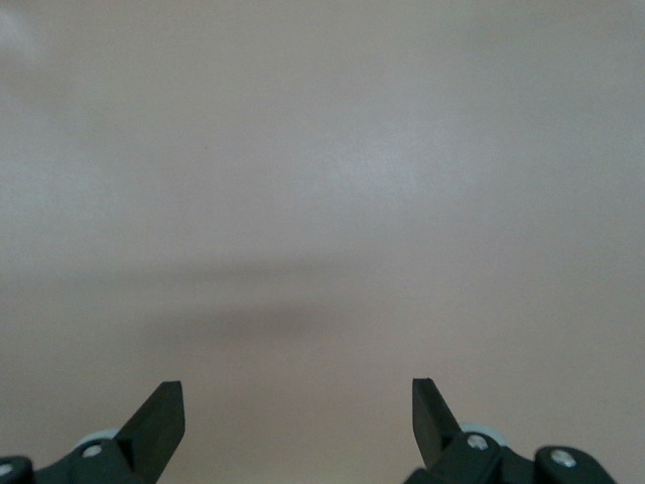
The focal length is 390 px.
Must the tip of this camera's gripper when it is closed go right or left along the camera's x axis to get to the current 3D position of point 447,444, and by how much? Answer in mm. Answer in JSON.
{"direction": "right", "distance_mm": 47}

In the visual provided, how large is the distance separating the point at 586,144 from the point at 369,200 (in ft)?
1.189

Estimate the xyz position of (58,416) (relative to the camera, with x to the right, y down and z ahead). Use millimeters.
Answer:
(-460, 300, 667)

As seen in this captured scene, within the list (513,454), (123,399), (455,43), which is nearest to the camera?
(513,454)

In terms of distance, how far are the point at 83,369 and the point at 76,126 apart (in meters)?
0.407

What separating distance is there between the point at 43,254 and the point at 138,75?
33.6 cm

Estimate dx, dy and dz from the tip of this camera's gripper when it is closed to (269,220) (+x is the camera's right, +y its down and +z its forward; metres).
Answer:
(-0.080, -0.098, 0.475)

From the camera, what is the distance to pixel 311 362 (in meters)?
0.660

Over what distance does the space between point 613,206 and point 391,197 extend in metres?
0.366

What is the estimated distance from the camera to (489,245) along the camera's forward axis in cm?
64.2

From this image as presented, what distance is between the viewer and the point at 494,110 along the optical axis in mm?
623

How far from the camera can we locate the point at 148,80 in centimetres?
62.1

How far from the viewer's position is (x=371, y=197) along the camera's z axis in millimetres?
636

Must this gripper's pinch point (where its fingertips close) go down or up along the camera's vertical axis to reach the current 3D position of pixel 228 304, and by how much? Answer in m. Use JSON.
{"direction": "down", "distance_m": 0.041}

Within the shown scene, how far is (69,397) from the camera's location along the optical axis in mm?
665

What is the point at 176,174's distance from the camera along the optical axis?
2.079 feet

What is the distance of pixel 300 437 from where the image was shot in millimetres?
671

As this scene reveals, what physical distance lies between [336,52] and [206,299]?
17.84 inches

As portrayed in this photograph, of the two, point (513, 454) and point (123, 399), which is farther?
point (123, 399)

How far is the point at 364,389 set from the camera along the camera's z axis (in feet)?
2.177

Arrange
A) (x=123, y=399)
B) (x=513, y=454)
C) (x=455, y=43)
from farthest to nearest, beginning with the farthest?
(x=123, y=399) → (x=455, y=43) → (x=513, y=454)

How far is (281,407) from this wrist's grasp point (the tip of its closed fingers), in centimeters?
55.3

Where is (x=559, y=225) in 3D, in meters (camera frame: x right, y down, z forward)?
(0.387, -0.030, 0.638)

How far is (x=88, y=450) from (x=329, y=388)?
59.5 cm

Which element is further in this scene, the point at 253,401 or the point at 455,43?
the point at 253,401

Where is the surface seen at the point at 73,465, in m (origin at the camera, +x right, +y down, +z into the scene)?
(-0.064, 0.057, 0.099)

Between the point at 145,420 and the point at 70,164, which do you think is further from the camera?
the point at 70,164
